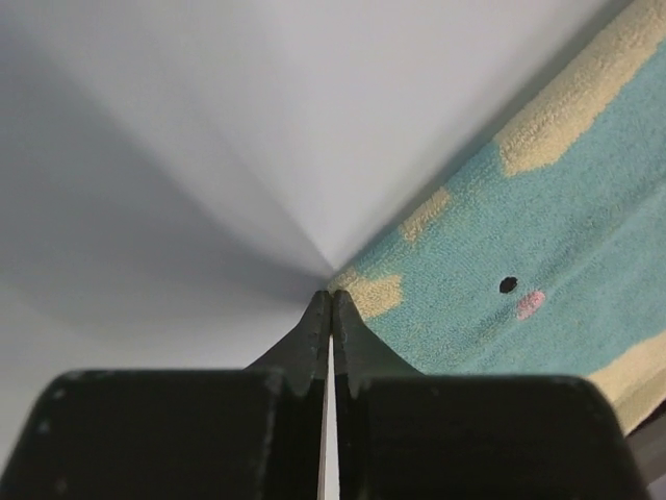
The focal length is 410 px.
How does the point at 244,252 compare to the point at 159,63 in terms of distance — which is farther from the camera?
the point at 244,252

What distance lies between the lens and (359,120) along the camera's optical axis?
0.123 metres

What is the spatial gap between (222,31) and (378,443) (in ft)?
0.336

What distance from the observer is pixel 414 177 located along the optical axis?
0.453 ft

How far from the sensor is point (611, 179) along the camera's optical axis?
153 mm

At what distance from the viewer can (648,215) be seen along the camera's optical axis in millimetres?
169

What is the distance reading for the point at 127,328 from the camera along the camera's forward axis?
135 millimetres

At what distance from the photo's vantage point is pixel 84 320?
0.424 feet

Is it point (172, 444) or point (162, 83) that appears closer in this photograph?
point (172, 444)

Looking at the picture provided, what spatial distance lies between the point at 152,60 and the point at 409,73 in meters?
0.070

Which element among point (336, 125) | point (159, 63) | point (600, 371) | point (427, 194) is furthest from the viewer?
point (600, 371)

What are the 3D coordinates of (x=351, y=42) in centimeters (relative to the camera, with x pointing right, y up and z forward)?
(0.4, 5.6, 11.1)

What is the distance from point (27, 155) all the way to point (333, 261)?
9.2cm

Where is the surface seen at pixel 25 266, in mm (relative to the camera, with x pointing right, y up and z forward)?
(-87, -5, 115)

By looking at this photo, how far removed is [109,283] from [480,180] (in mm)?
122

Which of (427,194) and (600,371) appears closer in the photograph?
(427,194)

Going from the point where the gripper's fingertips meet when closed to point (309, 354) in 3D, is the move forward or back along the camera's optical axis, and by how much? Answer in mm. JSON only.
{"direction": "back", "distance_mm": 60}

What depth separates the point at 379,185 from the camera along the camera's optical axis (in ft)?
0.446

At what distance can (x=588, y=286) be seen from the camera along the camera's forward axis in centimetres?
18.2

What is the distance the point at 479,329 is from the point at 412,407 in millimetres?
151

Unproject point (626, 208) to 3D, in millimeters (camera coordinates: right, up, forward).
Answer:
(118, 15, 164)

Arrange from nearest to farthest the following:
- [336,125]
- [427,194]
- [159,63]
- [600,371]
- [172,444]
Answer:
[172,444], [159,63], [336,125], [427,194], [600,371]

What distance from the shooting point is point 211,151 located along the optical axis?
0.376 ft

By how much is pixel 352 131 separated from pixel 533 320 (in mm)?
121

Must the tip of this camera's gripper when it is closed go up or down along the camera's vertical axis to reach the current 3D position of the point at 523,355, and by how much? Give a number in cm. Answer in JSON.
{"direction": "down", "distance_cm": 3.4}

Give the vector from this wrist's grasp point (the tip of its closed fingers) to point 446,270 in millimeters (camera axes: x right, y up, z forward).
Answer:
(43, 9, 1)

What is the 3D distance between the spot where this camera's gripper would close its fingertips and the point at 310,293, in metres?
0.007
